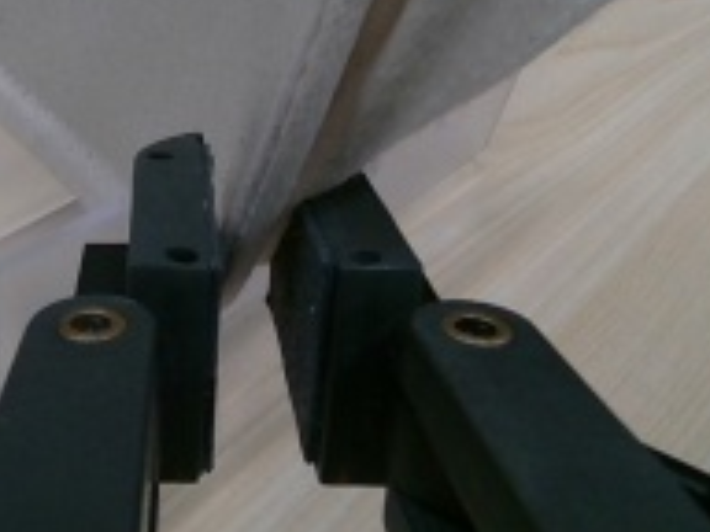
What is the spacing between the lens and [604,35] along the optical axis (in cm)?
36.0

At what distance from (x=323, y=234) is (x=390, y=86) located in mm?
20

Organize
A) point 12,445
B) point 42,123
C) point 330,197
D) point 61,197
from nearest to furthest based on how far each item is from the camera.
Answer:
point 12,445 → point 330,197 → point 42,123 → point 61,197

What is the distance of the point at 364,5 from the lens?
0.277 feet

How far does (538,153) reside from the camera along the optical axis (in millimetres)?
291

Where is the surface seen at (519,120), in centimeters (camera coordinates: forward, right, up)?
(30.2, 5.7, 5.3)

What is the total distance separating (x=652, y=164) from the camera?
300 mm

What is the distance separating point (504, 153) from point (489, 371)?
22.1cm

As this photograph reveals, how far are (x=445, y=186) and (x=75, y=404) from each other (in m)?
0.214

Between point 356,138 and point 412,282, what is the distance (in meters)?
0.022

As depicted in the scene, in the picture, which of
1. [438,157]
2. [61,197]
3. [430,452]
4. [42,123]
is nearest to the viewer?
[430,452]

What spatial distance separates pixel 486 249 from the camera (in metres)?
0.252

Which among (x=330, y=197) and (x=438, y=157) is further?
(x=438, y=157)

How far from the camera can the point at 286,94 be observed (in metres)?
0.093

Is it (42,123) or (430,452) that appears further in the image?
(42,123)

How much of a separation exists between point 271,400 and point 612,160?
16.1 cm

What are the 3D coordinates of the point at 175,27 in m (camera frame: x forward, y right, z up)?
(0.145, -0.033, 0.045)

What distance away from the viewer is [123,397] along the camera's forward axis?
0.211 ft

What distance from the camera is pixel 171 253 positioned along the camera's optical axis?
8.5cm

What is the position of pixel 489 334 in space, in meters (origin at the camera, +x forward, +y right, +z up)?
(0.082, 0.012, -0.006)

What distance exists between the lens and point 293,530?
0.590 ft

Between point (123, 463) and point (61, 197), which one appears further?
point (61, 197)

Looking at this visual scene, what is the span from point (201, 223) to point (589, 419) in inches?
1.73
